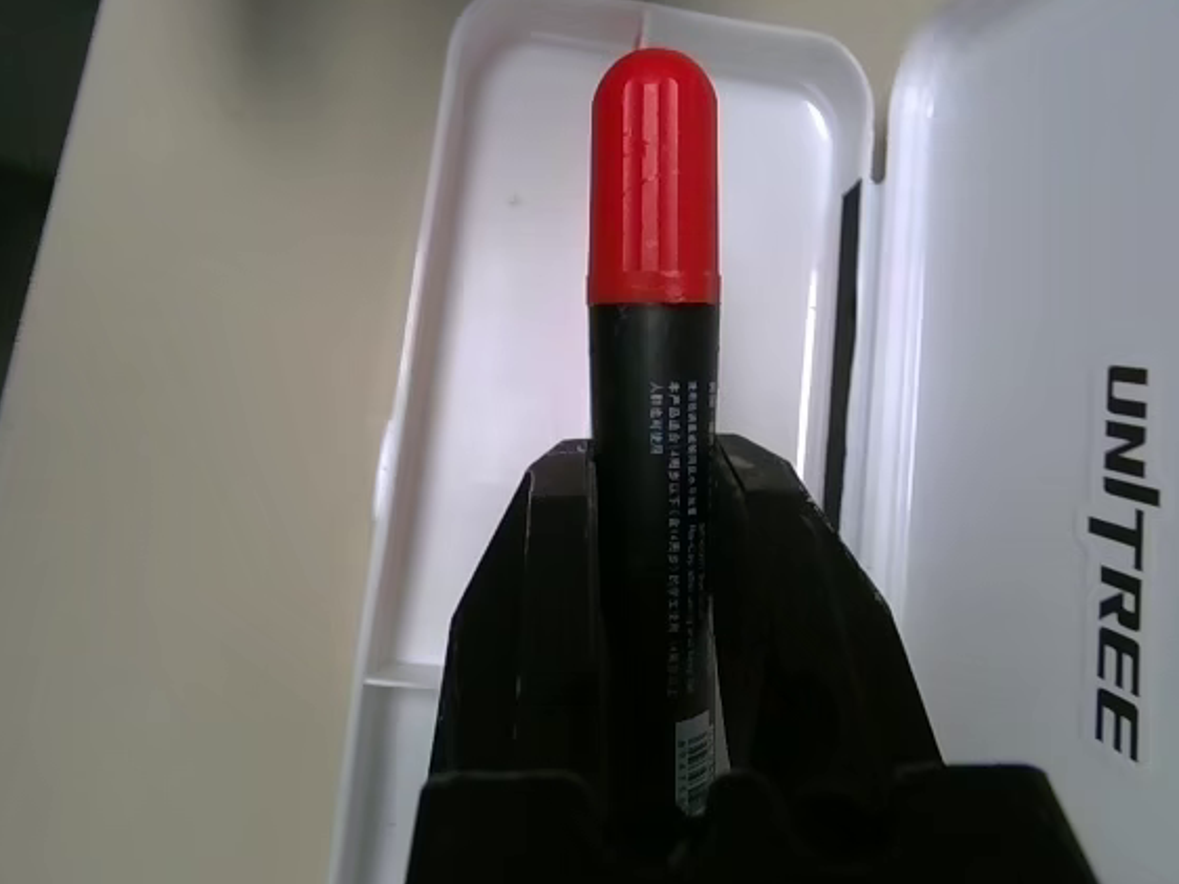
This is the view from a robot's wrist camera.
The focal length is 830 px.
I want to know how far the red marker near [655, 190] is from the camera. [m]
0.103 metres

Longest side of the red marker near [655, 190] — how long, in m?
0.097 metres

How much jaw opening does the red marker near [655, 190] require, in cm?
1.5 centimetres

